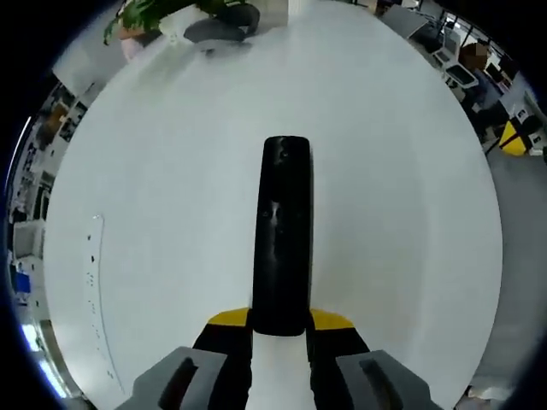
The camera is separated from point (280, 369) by 112 mm.
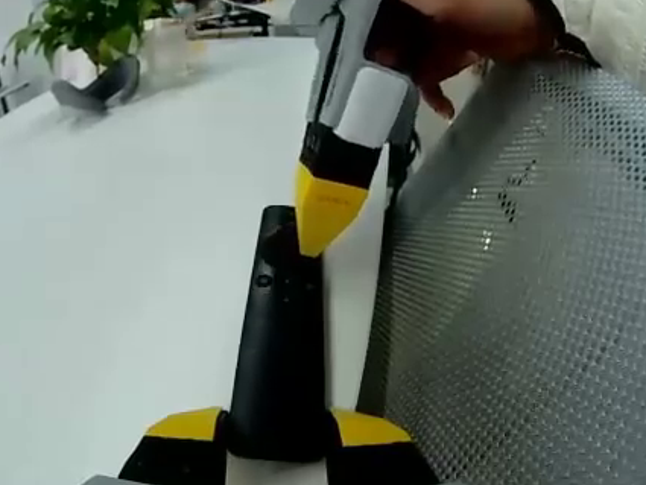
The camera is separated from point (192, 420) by 85 mm.
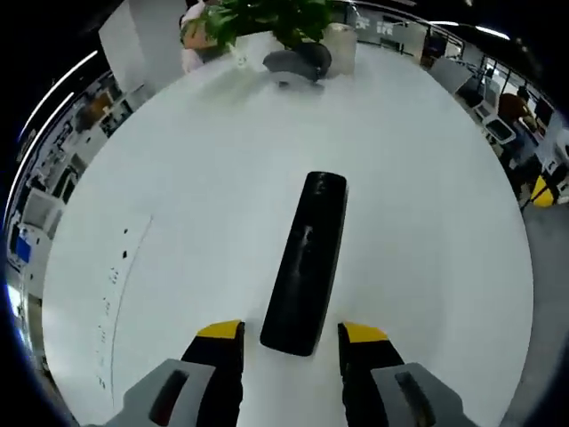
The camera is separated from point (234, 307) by 135 mm.
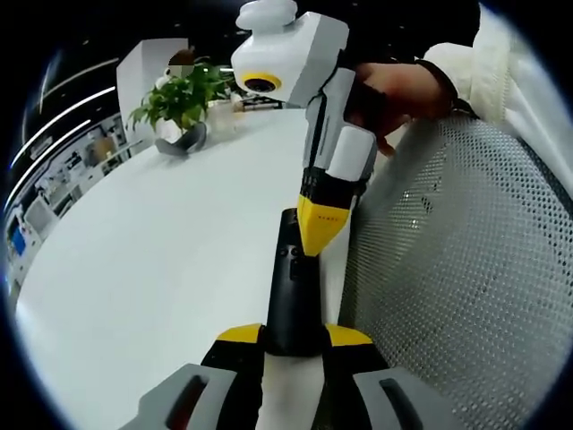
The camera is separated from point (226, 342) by 78 mm.
